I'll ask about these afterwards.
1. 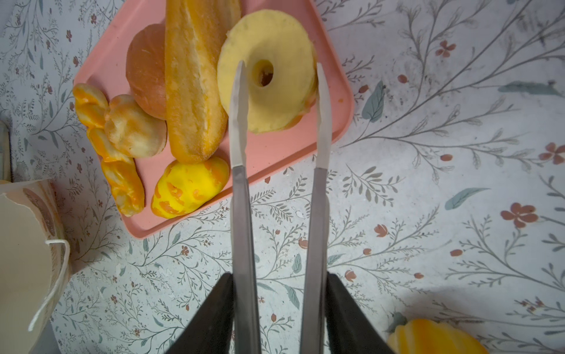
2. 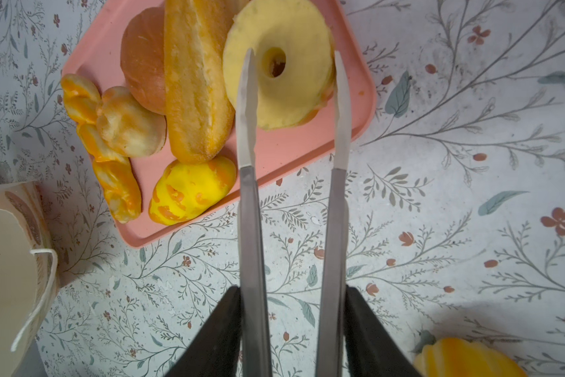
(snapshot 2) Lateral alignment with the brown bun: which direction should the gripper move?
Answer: left
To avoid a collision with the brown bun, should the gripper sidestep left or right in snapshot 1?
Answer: right
